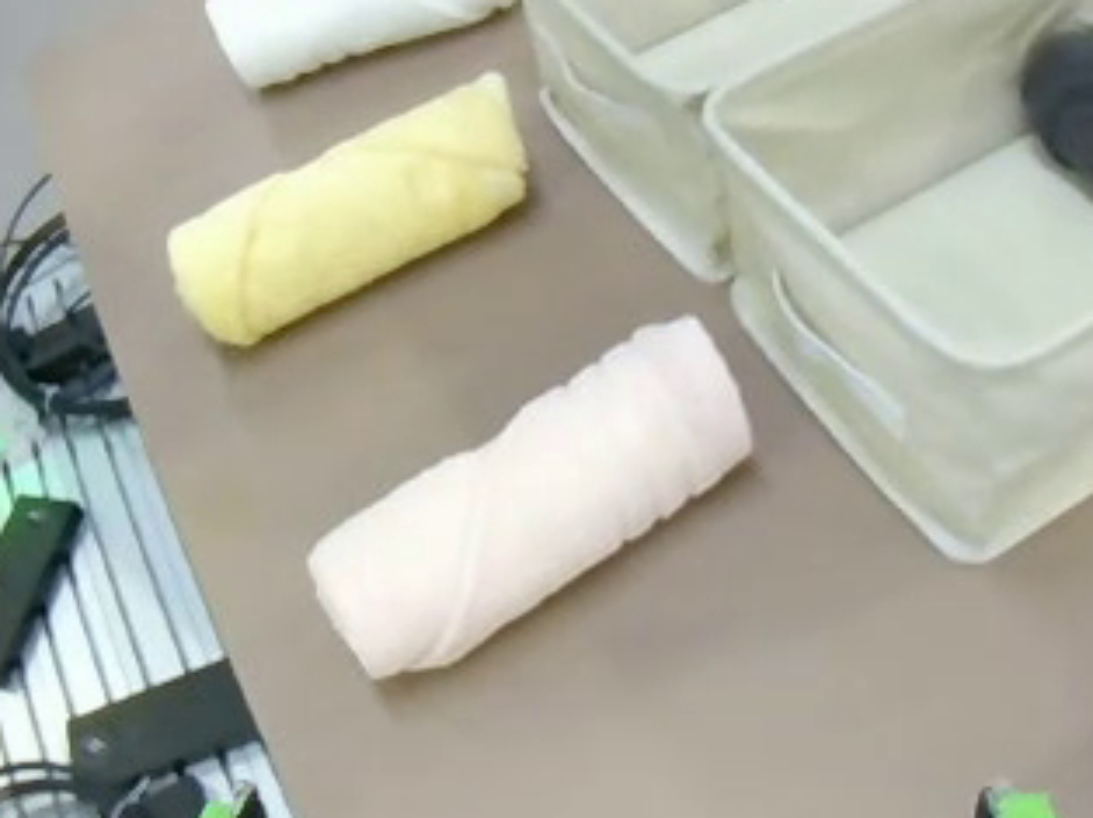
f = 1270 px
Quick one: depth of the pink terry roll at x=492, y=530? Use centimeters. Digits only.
56.6
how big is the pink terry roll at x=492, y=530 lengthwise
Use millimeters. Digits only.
214
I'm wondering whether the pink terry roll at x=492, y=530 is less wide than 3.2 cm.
No.
